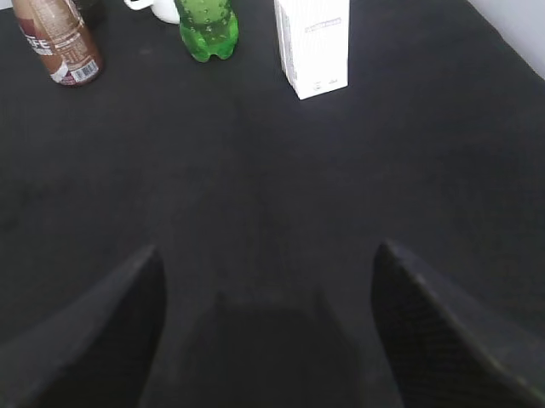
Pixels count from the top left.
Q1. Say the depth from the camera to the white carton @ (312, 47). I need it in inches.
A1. about 13.9 in

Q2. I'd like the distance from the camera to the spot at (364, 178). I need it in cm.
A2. about 32.5 cm

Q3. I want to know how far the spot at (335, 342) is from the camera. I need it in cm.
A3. about 25.8 cm

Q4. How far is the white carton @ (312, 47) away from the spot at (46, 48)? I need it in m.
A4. about 0.242 m

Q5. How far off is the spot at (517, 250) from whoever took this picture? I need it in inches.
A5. about 11.0 in

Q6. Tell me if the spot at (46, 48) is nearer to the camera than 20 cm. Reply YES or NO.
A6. NO

